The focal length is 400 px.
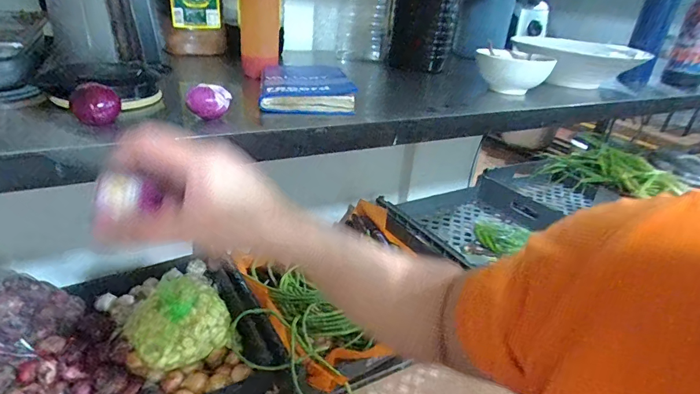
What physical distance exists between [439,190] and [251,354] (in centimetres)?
112.6

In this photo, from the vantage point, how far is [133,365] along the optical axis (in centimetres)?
79.1

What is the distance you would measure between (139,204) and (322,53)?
98.7 centimetres

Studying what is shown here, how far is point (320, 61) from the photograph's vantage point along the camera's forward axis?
3.659 feet

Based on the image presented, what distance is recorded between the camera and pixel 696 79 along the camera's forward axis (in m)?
1.188

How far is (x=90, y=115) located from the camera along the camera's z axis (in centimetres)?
44.7

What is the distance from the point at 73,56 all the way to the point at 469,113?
64.5 cm

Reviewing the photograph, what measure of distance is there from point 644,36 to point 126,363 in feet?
4.784

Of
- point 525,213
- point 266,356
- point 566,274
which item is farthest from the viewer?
point 525,213

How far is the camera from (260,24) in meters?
0.718

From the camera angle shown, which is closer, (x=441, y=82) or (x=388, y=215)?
(x=441, y=82)

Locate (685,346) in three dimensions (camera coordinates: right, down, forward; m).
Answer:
(0.147, 0.065, 0.176)

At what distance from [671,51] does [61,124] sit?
1440 mm

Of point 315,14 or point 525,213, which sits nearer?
point 315,14

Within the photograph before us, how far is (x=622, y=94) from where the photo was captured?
3.379ft

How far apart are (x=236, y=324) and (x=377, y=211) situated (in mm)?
620

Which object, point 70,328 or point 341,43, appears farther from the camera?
point 341,43

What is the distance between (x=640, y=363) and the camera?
0.615 ft

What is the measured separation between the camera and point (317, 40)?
3.896 ft

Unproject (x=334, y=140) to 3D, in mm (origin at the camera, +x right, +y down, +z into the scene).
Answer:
(-21, -76, 541)

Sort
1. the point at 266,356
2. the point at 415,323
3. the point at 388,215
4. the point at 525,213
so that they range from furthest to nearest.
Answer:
1. the point at 525,213
2. the point at 388,215
3. the point at 266,356
4. the point at 415,323

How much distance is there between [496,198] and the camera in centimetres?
169.3

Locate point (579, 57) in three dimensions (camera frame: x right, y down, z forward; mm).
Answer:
(485, -293, 849)
